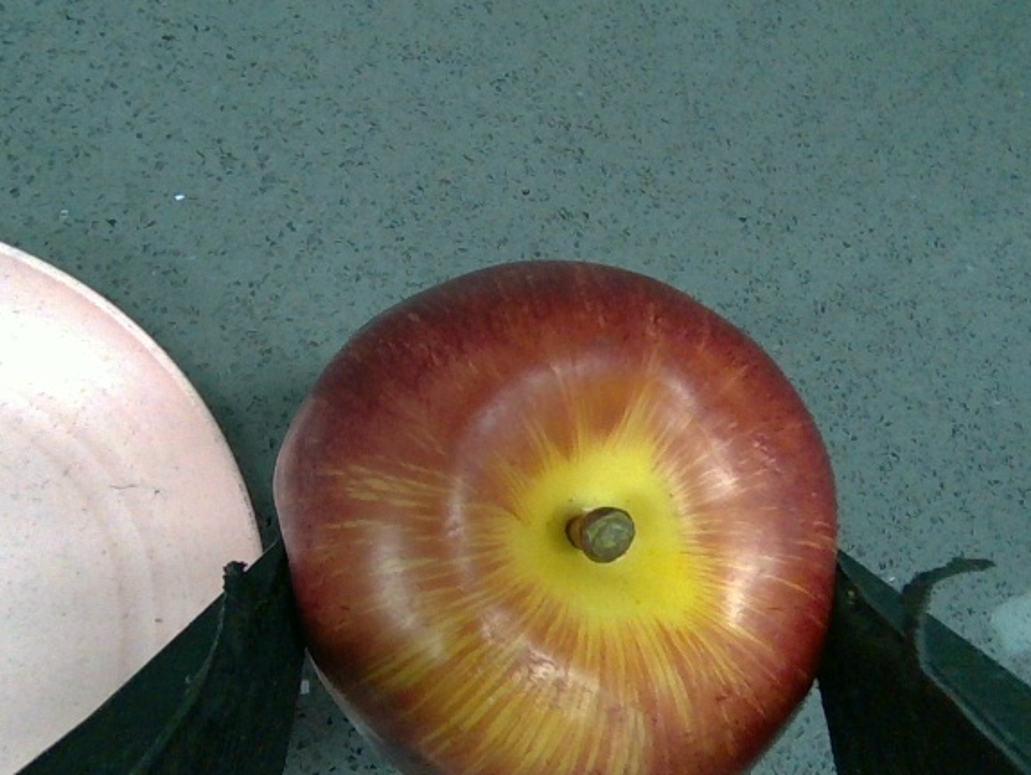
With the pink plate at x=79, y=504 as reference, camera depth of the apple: closer.
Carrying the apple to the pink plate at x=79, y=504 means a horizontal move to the left in the frame.
